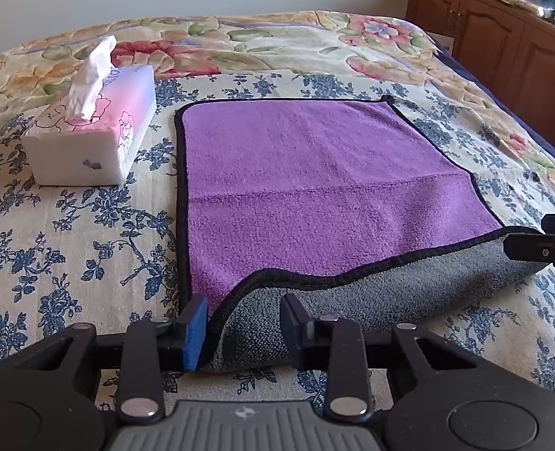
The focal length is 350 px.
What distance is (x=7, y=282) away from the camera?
0.184 metres

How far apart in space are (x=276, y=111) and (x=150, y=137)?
0.470 ft

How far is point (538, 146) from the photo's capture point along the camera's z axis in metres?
0.521

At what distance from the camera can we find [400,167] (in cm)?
32.5

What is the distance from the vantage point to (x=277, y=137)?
1.114 feet

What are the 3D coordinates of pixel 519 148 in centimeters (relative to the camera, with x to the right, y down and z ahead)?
(40.5, -12.4, 47.8)

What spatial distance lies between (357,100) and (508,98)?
1.078 meters

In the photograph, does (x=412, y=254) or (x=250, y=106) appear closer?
(x=412, y=254)

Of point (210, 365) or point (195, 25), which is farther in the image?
point (195, 25)

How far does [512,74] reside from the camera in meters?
1.036

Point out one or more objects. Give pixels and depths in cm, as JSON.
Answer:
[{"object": "tissue box", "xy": [91, 130], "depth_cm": 23.2}, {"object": "blue-flowered cloth", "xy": [53, 254], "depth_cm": 20.8}, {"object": "purple towel", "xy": [314, 187], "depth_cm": 28.4}]

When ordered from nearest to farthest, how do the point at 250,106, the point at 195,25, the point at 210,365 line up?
the point at 210,365 < the point at 250,106 < the point at 195,25

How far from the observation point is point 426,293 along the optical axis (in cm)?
20.0

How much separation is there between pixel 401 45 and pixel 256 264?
31.58 inches

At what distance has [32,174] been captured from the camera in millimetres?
268

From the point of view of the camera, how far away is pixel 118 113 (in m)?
0.251

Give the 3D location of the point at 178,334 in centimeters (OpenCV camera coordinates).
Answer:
(-2.7, 3.1, 9.3)

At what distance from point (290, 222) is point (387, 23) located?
0.865 m
